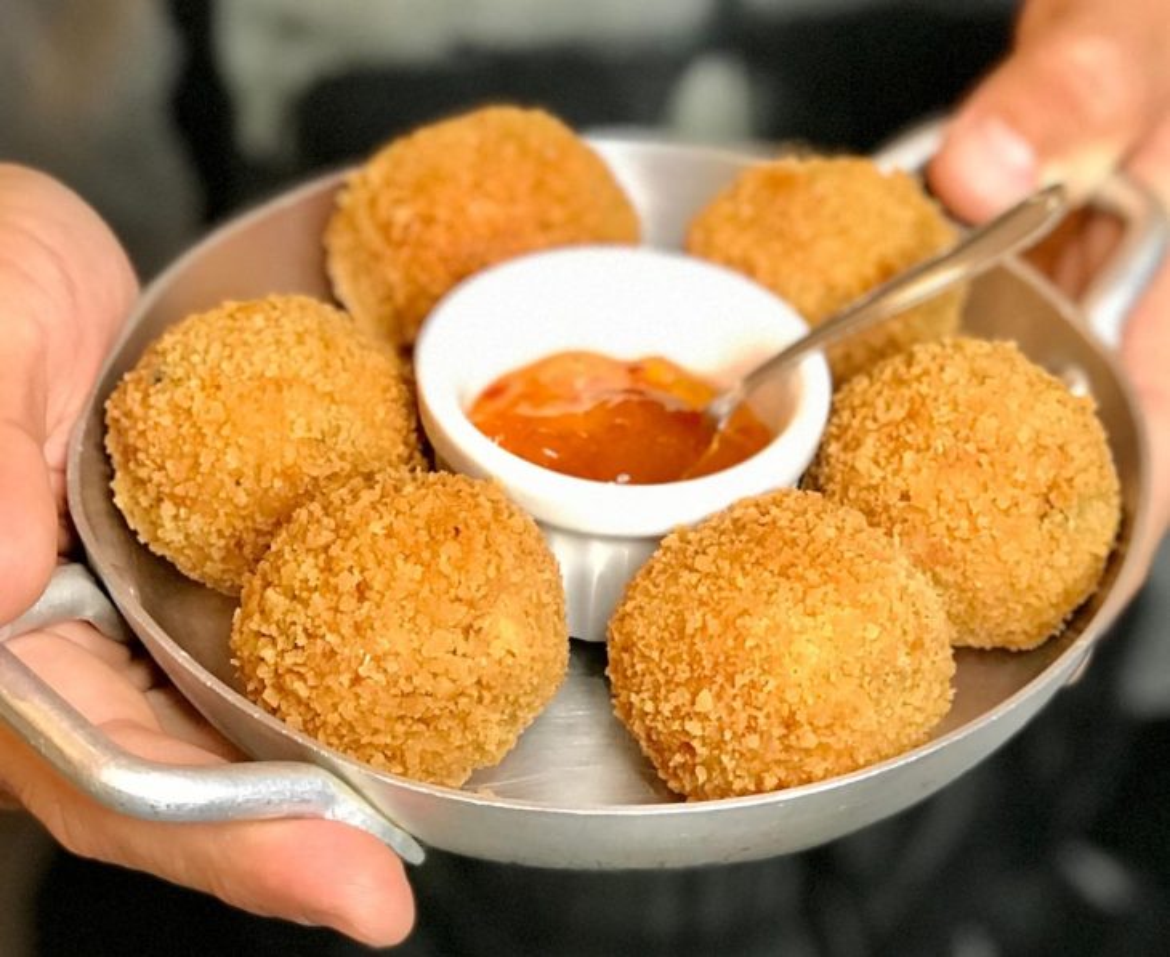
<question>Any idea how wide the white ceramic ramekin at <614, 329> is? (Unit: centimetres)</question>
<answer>6.8</answer>
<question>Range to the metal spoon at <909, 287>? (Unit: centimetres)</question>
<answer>35.1</answer>
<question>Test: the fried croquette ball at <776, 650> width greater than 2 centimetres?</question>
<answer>Yes.</answer>
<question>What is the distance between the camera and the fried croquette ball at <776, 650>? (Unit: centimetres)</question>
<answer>30.2</answer>
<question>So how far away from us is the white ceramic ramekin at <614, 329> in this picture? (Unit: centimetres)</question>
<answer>36.5</answer>
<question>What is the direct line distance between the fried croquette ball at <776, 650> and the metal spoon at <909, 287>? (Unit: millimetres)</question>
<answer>79</answer>
